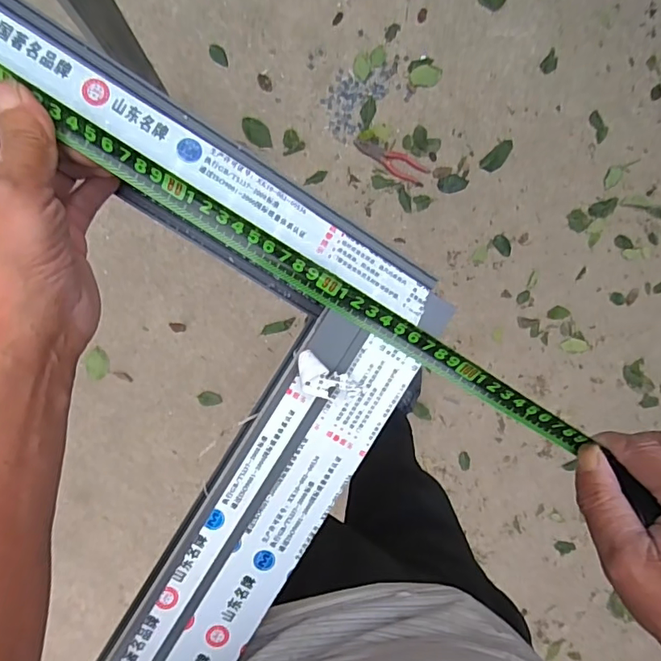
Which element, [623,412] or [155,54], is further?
[623,412]

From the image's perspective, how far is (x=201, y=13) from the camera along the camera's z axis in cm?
111.5

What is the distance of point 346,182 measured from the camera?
3.940 ft

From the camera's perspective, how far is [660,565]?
25.7 cm

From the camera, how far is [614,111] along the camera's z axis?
1280 mm

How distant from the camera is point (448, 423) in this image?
131.4 centimetres

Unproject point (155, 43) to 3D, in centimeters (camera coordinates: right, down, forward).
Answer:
(-39.5, -65.0, 112.1)

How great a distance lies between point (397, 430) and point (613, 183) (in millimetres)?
870

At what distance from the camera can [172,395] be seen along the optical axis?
3.937 feet

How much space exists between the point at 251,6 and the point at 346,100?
291 millimetres

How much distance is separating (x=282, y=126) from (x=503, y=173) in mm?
569

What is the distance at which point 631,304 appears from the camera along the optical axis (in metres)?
1.367

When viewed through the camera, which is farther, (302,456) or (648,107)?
(648,107)

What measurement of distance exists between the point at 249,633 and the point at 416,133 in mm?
1160

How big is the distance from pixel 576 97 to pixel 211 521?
1392 millimetres

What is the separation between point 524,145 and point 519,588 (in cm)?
118.7

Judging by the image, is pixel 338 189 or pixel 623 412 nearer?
pixel 338 189

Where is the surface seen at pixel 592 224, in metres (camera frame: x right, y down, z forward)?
(0.696, -0.282, 1.318)

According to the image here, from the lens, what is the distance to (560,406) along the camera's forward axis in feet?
4.454

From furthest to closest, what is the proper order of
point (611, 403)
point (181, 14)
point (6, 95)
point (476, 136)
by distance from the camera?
point (611, 403)
point (476, 136)
point (181, 14)
point (6, 95)

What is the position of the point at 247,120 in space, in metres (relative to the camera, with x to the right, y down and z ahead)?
(-0.192, -0.488, 1.150)

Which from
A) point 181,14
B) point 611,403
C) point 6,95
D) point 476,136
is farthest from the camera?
point 611,403

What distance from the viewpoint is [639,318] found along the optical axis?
137.9 cm
